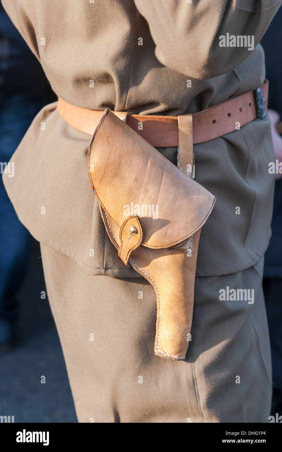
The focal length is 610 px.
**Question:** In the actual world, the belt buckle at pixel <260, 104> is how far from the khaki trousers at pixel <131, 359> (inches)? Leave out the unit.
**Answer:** 13

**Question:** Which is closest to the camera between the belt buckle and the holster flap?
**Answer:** holster flap

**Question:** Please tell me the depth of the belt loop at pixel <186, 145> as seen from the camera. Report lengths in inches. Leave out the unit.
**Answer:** 26

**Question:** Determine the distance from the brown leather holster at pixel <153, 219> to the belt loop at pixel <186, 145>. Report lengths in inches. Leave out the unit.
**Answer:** 4

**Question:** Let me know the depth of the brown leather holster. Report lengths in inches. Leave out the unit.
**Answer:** 25

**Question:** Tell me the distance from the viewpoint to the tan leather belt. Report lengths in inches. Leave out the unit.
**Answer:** 26

